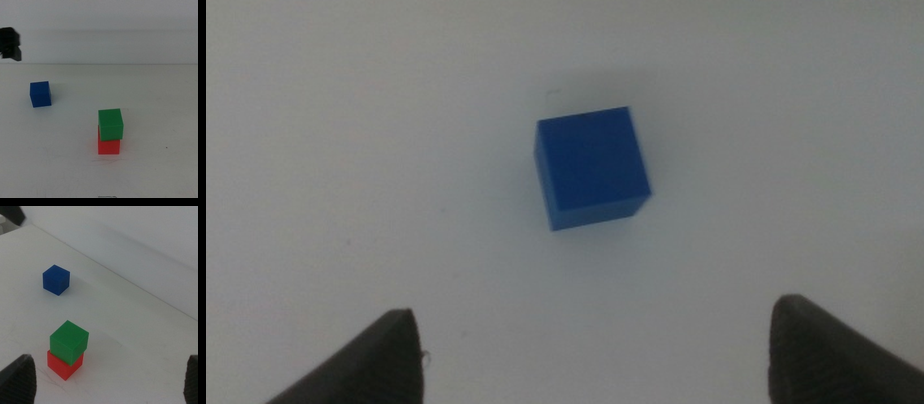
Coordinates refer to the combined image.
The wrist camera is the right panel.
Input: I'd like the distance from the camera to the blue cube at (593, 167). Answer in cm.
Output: 30.8 cm.
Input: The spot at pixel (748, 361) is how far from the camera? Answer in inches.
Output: 13.4 in.
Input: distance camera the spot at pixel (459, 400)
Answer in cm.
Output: 31.8 cm.
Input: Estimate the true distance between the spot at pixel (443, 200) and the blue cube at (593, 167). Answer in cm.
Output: 9.6 cm.
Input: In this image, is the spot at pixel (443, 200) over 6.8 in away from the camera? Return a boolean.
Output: True
